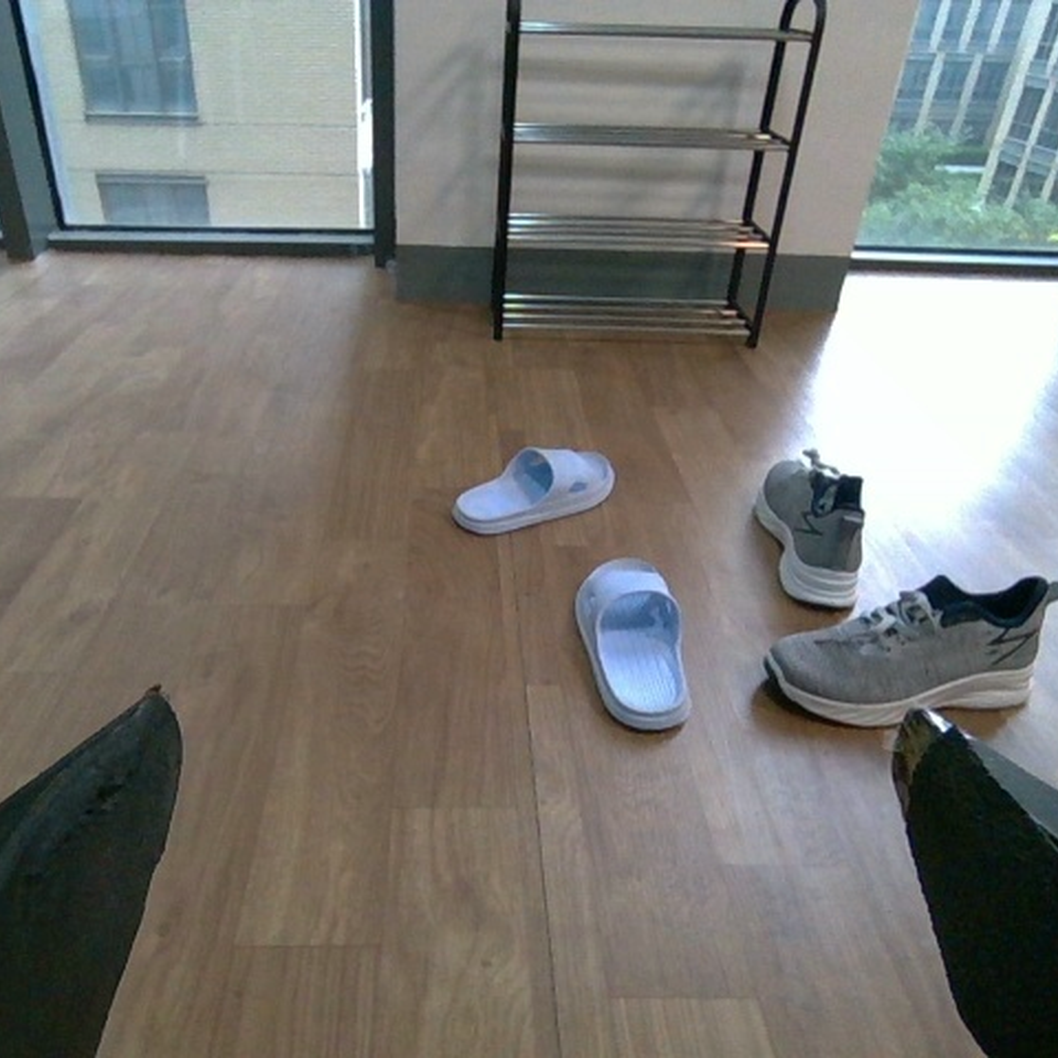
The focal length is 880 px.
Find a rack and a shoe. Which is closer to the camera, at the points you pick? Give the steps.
Rack: at (519, 309), depth ≈ 180.2 cm
Shoe: at (940, 649), depth ≈ 83.1 cm
Depths: 83.1 < 180.2
Answer: shoe
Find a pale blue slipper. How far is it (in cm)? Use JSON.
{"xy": [624, 607], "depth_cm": 93.5}
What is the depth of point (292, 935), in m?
0.626
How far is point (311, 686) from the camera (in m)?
0.851
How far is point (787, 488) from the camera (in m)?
1.069
